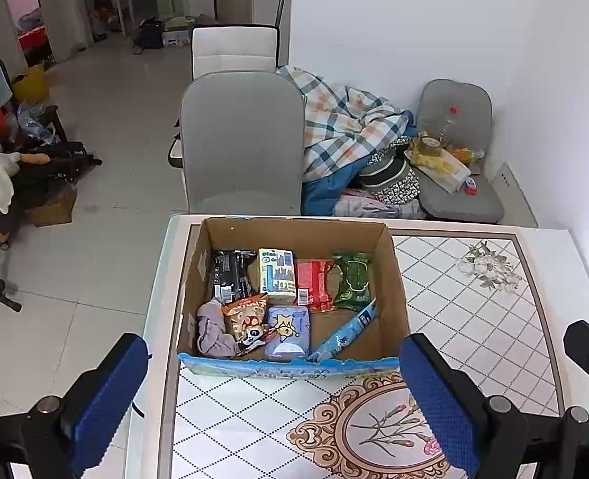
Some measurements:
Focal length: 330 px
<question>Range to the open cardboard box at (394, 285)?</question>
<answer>49.9 cm</answer>
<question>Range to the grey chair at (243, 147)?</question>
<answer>95.4 cm</answer>
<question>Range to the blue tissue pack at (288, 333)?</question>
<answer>50.2 cm</answer>
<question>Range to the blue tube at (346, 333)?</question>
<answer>49.3 cm</answer>
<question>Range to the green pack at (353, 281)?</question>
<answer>53.8 cm</answer>
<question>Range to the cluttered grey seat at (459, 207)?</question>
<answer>114.6 cm</answer>
